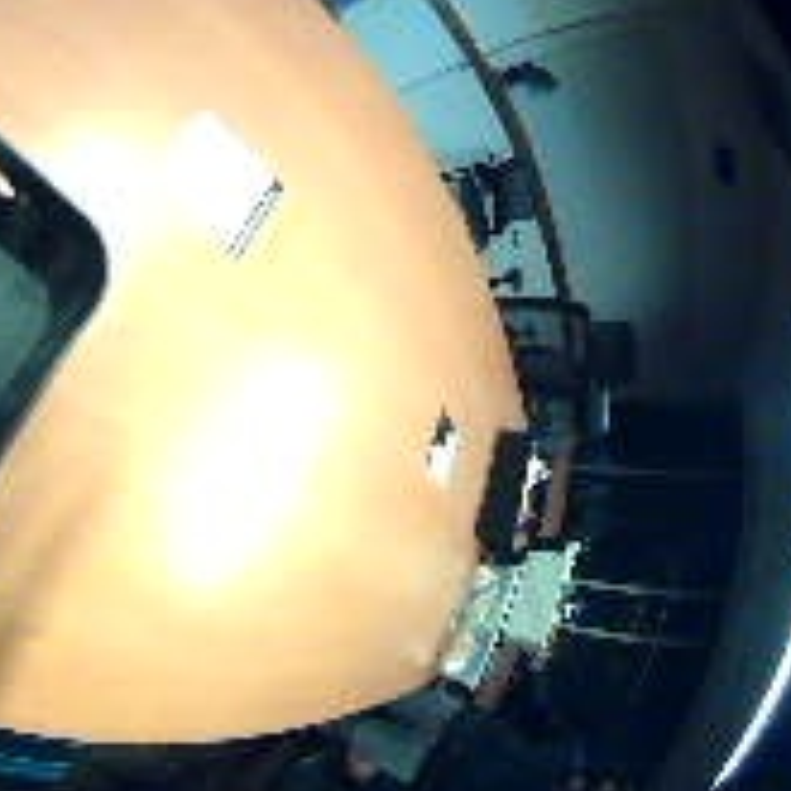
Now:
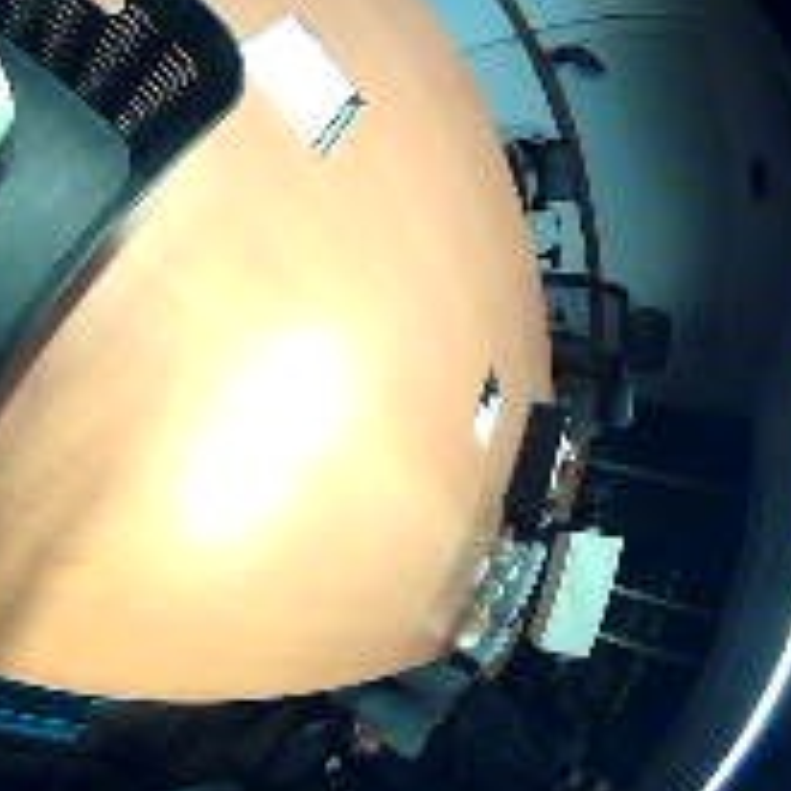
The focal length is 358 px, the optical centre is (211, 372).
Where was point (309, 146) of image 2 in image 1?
[230, 242]
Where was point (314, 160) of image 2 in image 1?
[236, 254]
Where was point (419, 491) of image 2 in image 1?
[374, 539]
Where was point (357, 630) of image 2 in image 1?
[326, 672]
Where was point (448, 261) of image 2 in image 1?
[384, 320]
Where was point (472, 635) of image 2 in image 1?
[455, 660]
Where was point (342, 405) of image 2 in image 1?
[276, 480]
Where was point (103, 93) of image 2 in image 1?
[19, 245]
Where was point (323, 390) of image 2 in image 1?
[254, 471]
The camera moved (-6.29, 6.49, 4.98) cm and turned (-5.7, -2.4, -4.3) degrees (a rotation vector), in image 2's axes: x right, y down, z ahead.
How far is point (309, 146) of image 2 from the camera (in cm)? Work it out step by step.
Same point in image 1: (230, 242)
Lens distortion: too large to triangulate
Depth ~ 35.3 cm
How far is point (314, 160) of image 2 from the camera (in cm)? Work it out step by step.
Same point in image 1: (236, 254)
Lens distortion: too large to triangulate
Depth ~ 35.8 cm
